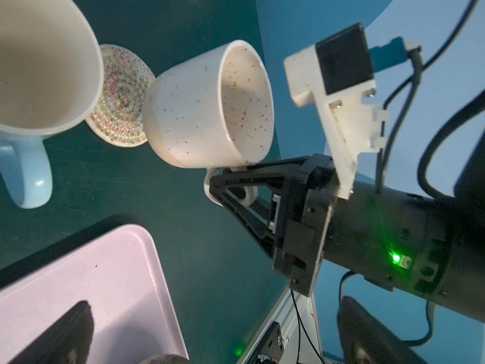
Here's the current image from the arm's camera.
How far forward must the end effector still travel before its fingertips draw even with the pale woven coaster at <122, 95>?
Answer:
0.216 meters or so.
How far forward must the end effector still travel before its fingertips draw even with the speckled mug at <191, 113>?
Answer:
0.117 meters or so.
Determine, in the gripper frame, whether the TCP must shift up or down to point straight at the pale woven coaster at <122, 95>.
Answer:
It's up.
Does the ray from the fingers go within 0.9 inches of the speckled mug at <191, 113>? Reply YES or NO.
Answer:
NO
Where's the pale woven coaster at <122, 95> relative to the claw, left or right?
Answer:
From what I can see, left.
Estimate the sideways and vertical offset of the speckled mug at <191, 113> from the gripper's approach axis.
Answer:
It's 0.015 meters to the left and 0.041 meters up.
